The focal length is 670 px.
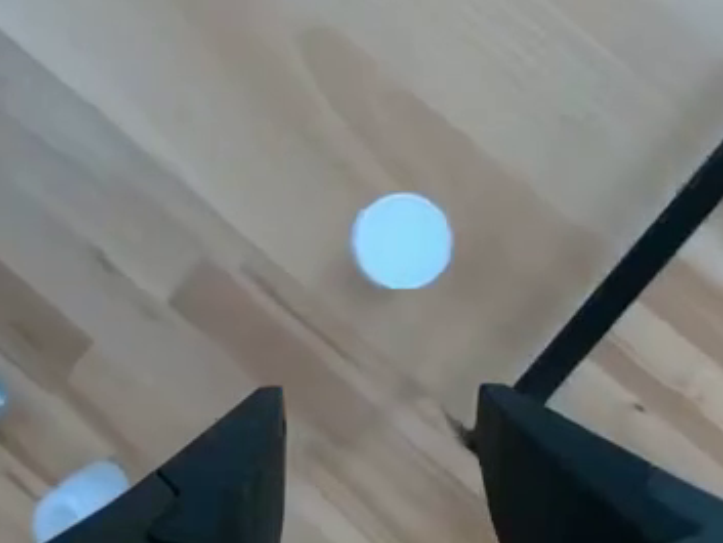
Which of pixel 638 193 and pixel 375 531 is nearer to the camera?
pixel 638 193

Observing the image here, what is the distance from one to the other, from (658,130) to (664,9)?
0.043 metres

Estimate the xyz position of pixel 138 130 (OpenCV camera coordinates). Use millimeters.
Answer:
(-83, -52, 244)

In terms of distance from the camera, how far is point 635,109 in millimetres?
243

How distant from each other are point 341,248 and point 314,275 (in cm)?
1.4

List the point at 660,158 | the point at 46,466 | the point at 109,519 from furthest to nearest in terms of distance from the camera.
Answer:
1. the point at 46,466
2. the point at 660,158
3. the point at 109,519

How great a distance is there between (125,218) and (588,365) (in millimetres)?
290

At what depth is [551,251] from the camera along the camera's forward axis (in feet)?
0.799

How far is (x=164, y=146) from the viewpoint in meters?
0.244

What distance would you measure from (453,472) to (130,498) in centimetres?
35.4

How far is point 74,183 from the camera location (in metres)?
0.396

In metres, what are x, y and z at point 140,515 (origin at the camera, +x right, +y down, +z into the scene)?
(-0.021, 0.024, 0.062)

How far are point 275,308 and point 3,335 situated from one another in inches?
6.61

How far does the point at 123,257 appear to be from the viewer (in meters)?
0.395

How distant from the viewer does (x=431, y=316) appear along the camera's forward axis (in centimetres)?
24.3

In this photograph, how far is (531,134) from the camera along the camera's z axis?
0.244 m

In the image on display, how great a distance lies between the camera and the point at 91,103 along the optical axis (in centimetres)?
24.4

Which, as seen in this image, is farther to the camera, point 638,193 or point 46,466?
point 46,466

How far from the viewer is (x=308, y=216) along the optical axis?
9.59 inches

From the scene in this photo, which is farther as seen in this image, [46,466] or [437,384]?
[46,466]

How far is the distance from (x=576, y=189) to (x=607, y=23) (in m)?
0.060

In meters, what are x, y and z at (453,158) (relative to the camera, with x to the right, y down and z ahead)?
(0.033, -0.040, 0.244)

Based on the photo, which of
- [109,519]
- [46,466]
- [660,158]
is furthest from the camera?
[46,466]
